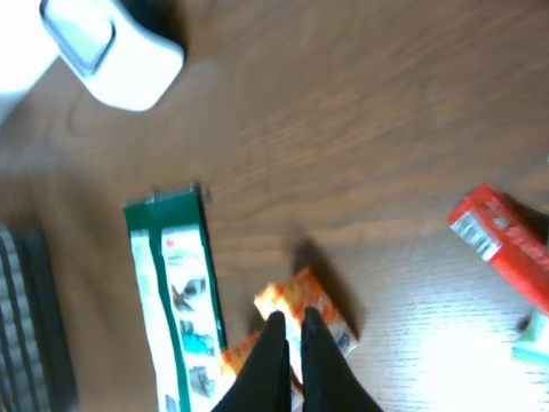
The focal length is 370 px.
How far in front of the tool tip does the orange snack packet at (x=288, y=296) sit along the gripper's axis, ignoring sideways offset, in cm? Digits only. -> 15.4
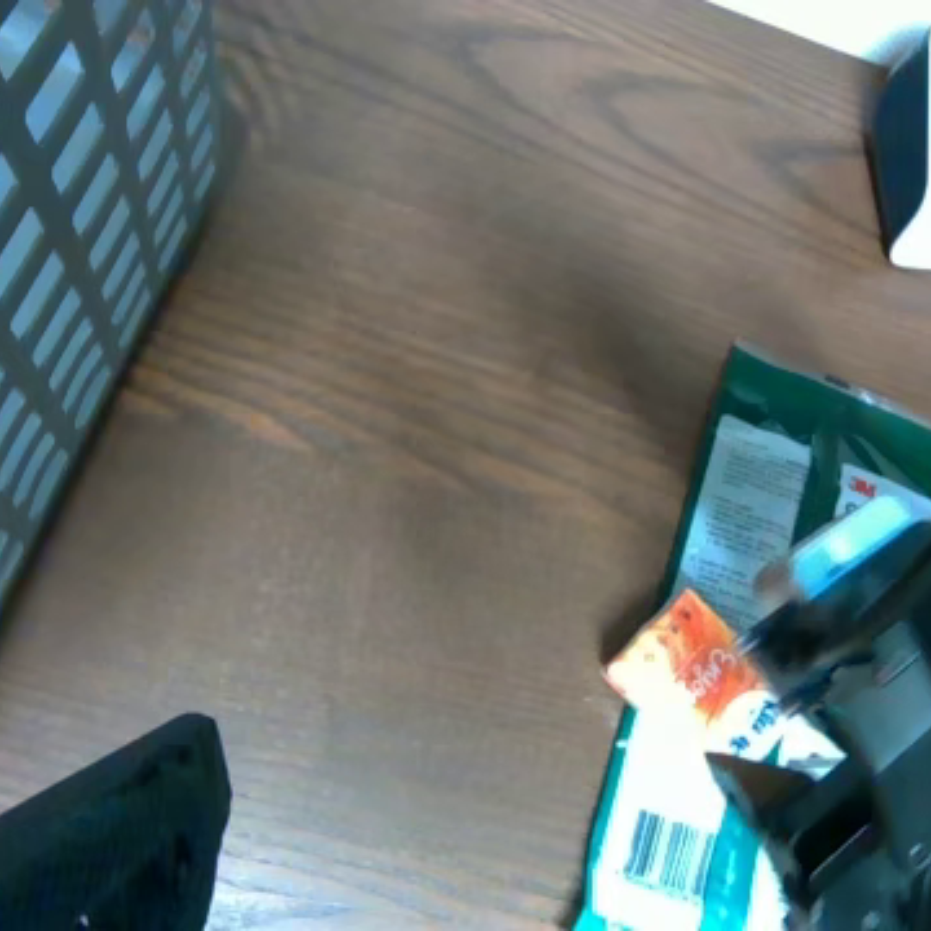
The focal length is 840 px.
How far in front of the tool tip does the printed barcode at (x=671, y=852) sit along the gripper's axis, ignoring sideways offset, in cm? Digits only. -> 18.3
